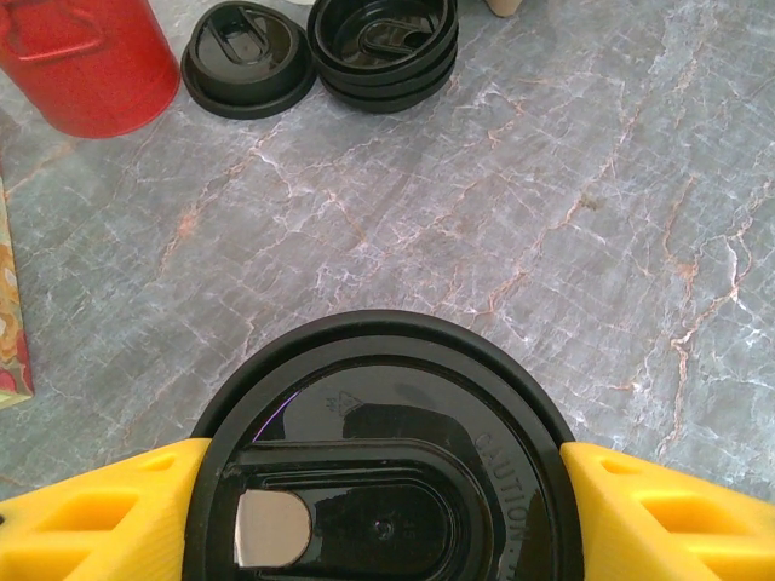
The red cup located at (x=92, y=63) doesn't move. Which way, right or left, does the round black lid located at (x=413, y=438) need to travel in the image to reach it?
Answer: left
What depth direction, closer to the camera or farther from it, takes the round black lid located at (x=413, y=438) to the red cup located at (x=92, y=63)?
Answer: farther
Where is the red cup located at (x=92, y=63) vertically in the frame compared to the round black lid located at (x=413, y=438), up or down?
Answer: up
